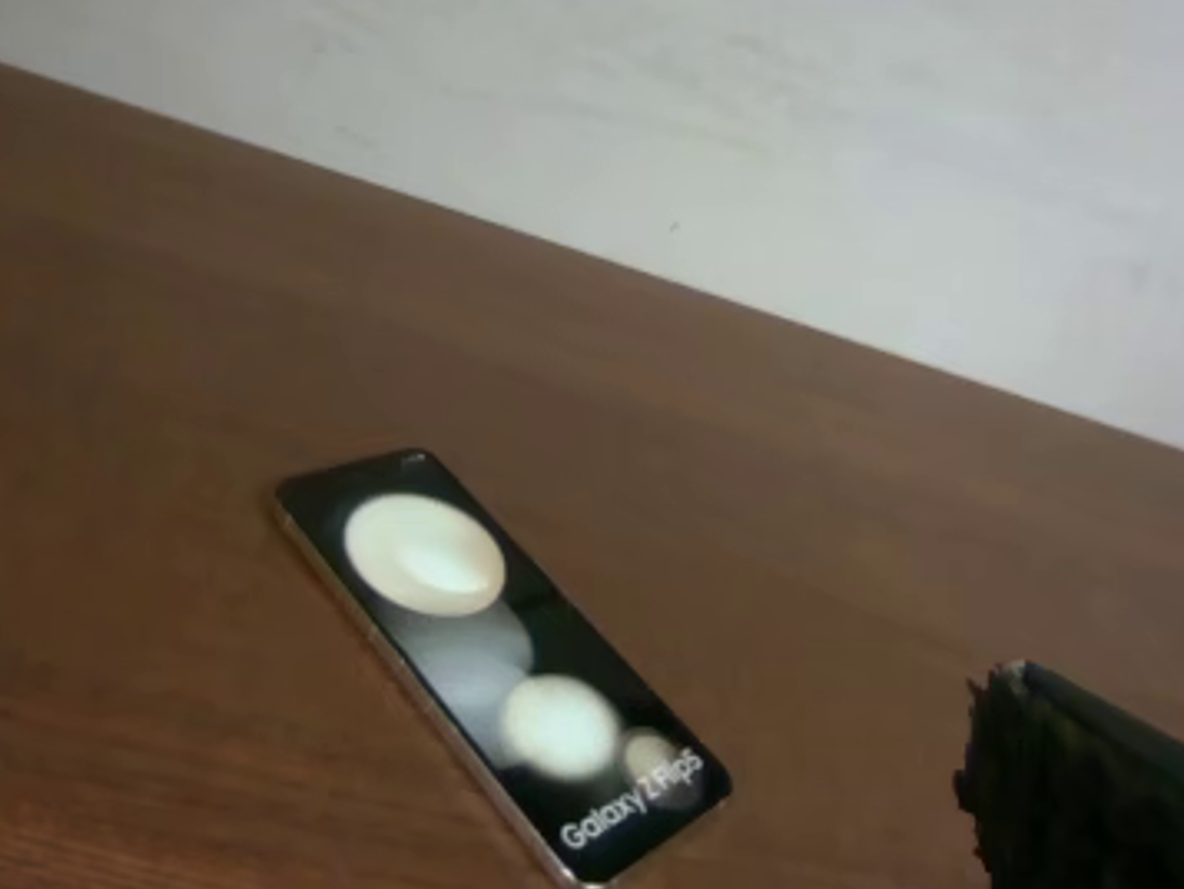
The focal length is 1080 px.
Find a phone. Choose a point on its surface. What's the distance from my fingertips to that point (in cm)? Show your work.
Where the fingertips would meet: pixel (478, 715), depth ≈ 9.5 cm
Phone: pixel (601, 777), depth ≈ 30.8 cm
Ahead = object depth − fingertip depth = 30.8 − 9.5 = 21.3 cm
Right of the fingertips ≈ 3.3 cm
Down from the fingertips ≈ 9.3 cm
Straight-line distance = √(ahead² + right² + down²) = √(21.3² + 3.3² + 9.3²) = 23.5 cm
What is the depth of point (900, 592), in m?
0.45
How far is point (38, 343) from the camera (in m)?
0.40
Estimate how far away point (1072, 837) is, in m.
0.08
